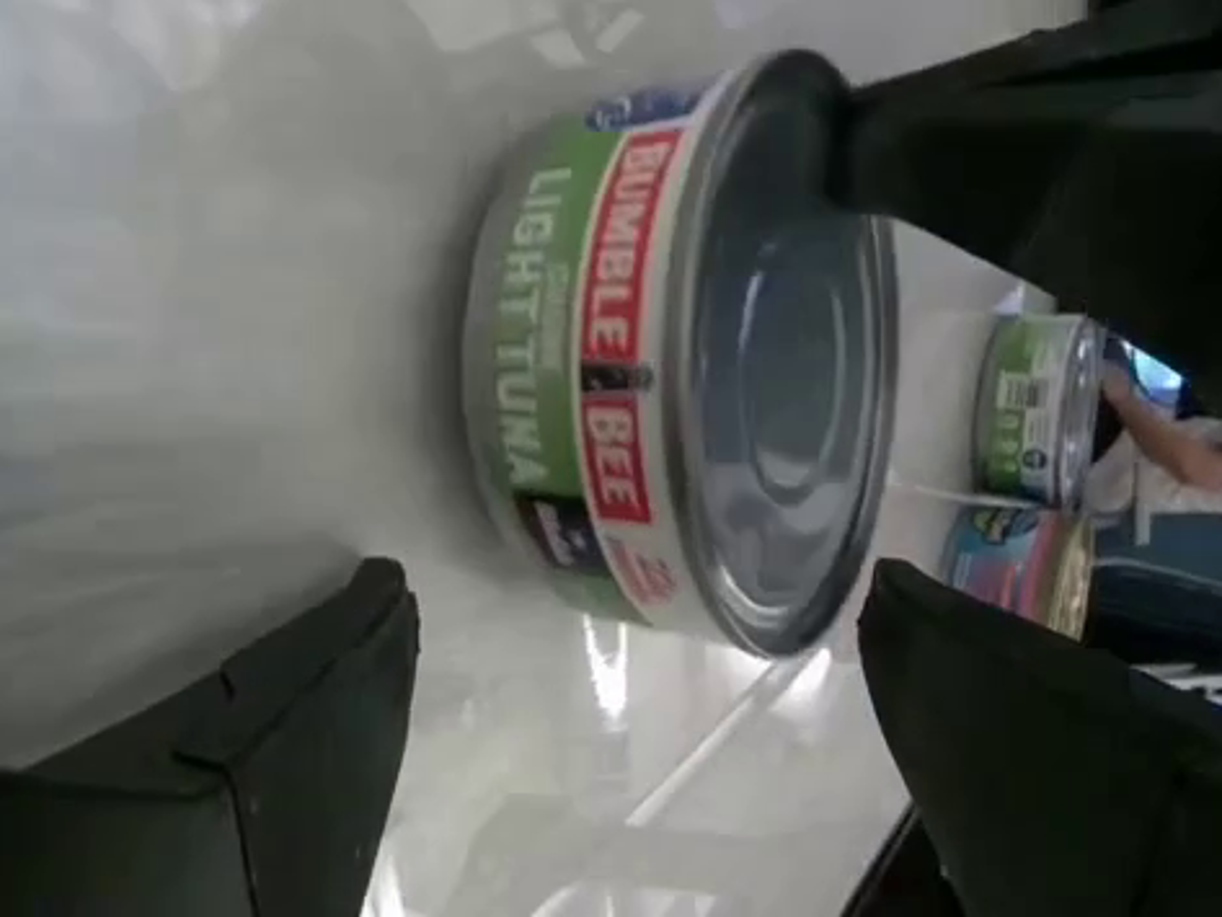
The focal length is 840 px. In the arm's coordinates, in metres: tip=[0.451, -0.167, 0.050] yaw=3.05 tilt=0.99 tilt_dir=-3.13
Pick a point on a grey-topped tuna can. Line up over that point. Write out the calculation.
Grey-topped tuna can: at (693, 350)
Spot straight below the gripper: (635, 606)
Offset right in the picture ≈ -0.002 m
Offset up in the picture ≈ 0.034 m
Picture right, in the arm's axes = (cos(yaw), sin(yaw)) = (cos(3.05), sin(3.05)) = (-0.996, 0.091)
Picture up, in the arm's axes = (-sin(yaw), cos(yaw)) = (-0.091, -0.996)
Move = offset right * picture right + offset up * picture up = -0.002 * (-0.996, 0.091) + 0.034 * (-0.091, -0.996) = (-0.001, -0.034) m
Goal = tip + move = (0.451, -0.167) + (-0.001, -0.034) = (0.450, -0.201) m
Length of the move = sqrt((-0.001)^2 + (-0.034)^2) = 0.034 m
Already lined up (within 0.02 m)? 0.034 >= 0.02, so no
